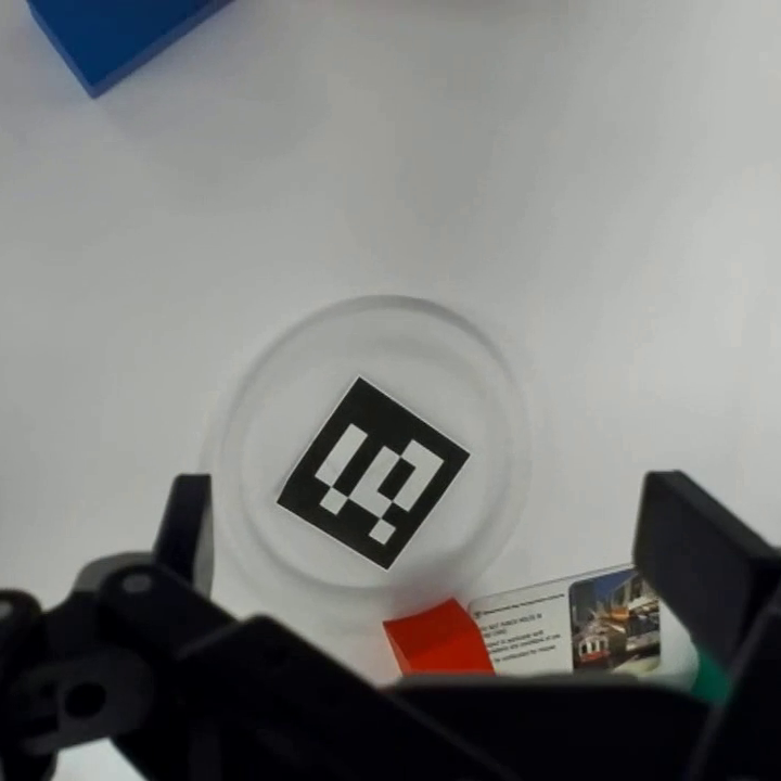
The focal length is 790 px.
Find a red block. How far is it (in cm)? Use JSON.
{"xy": [437, 642], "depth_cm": 29.1}
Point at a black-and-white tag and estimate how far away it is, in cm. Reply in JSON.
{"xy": [373, 474], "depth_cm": 30.0}
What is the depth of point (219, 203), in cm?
26.9
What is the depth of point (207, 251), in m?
0.272
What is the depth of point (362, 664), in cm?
31.8
